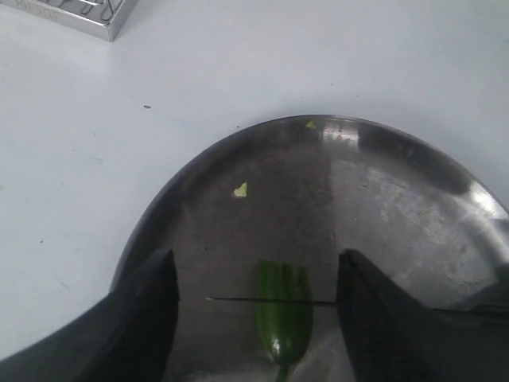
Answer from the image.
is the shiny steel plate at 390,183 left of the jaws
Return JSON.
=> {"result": false}
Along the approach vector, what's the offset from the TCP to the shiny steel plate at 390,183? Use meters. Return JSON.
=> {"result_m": 0.149}
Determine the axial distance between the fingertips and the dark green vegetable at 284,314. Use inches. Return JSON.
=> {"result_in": 2.5}
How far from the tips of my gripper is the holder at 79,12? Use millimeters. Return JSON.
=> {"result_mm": 250}
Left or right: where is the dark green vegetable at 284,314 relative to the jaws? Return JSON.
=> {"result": "right"}
